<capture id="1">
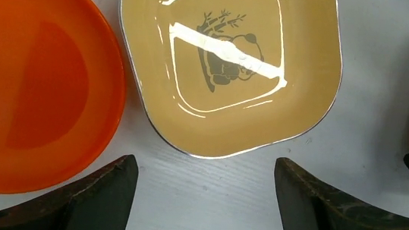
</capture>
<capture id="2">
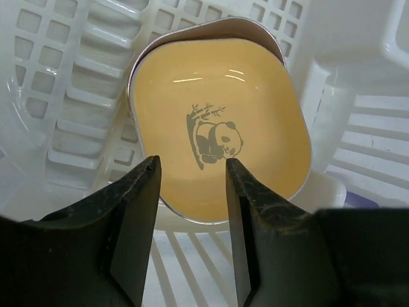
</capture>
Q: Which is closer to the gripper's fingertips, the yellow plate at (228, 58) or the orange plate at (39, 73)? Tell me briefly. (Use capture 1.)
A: Nearer: the yellow plate
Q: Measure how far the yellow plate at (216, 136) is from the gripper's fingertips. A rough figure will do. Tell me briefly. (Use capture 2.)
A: Around 6 cm, I'd say.
